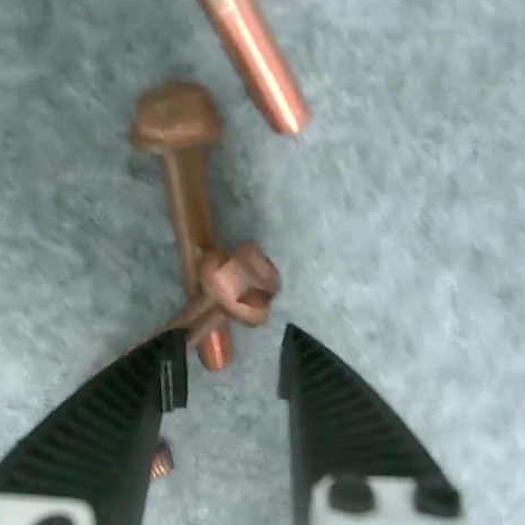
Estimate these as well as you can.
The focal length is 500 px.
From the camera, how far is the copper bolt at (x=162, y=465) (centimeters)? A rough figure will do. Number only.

15

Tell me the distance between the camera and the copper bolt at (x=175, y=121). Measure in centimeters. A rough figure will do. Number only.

10

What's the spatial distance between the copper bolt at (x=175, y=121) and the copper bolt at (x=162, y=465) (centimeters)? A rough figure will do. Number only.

11

